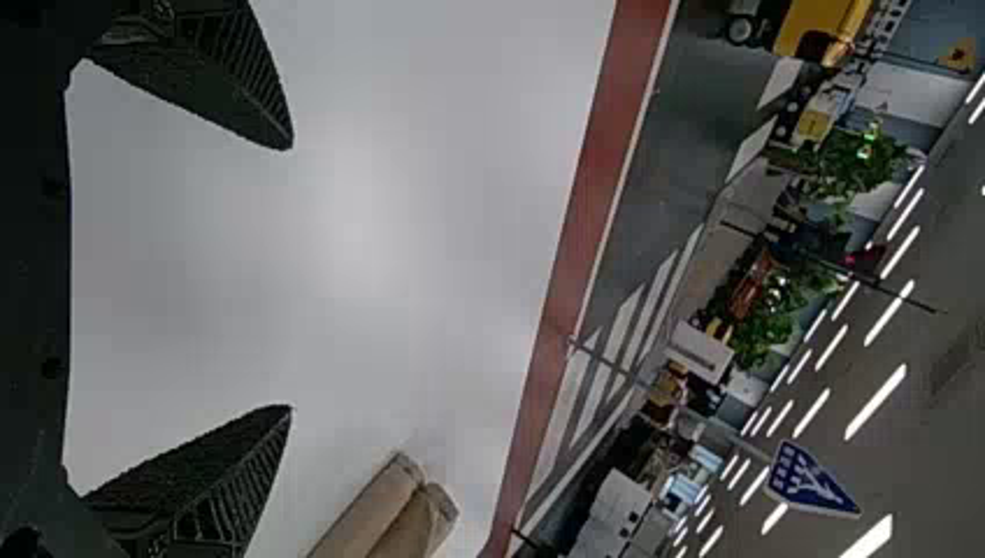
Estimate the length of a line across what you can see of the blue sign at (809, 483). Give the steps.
Actual size ≈ 56.3 cm
Edge pixels: (772, 465), (860, 509)
Size in the image = √((860 − 772)² + (509 − 465)²) = 98 px
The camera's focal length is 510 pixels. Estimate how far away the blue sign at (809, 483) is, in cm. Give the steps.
Depth = focal length × actual size / size in the image = 510 × 56.3 / 98 = 293.0 cm
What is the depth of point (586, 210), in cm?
289.2
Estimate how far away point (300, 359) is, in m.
0.335
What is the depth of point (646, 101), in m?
2.889
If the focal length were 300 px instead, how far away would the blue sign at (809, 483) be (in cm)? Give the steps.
Depth = focal length × actual size / size in the image = 300 × 56.3 / 98 = 172.3 cm
